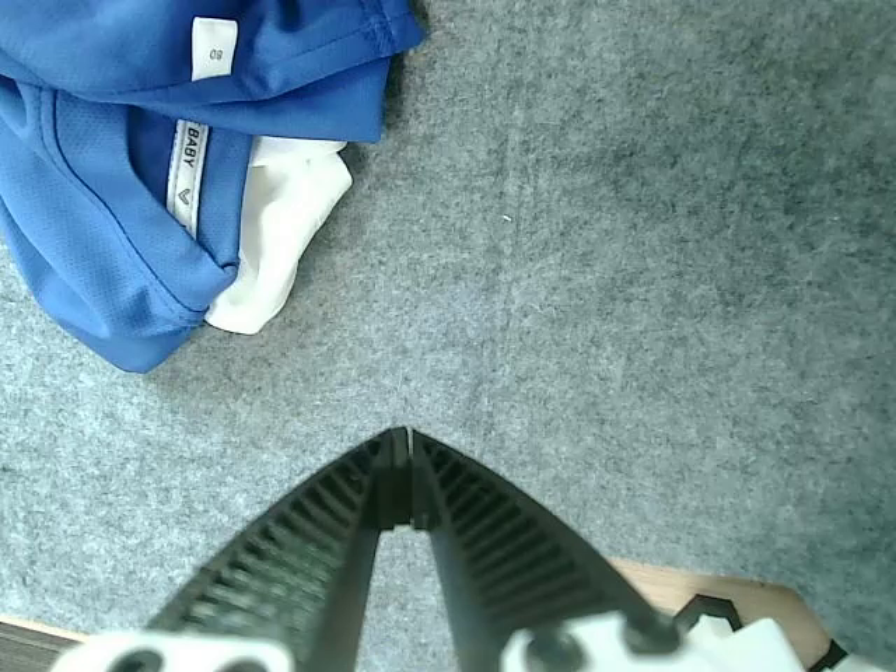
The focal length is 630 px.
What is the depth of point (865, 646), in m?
0.23
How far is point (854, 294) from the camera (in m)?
0.22
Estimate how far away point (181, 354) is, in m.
0.27
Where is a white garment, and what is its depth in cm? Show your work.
Pixel: (297, 178)
Edge pixels: (255, 332), (309, 140)
Apparent size = √((309 − 255)² + (332 − 140)²) = 199 px
Actual size ≈ 7.5 cm
Depth = focal length × actual size / apparent size = 630 × 7.5 / 199 = 23.7 cm
